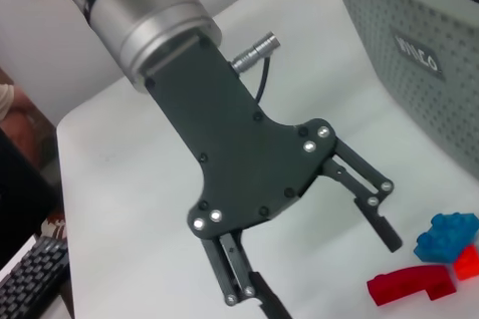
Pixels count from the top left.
### Discarding the one that sits higher in the picture, which of the blue block seen at (x=452, y=235) or the red block seen at (x=392, y=286) is kept? Return JSON.
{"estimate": "the red block"}

### Suppose the red block seen at (x=392, y=286) gets flicked horizontally so it crosses the whole picture before leaving. Does it go right or left? Return JSON.
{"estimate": "left"}

### If the robot shifts sideways to the camera's right, does it go toward or away from the blue block seen at (x=452, y=235)? Return JSON.
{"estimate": "toward"}

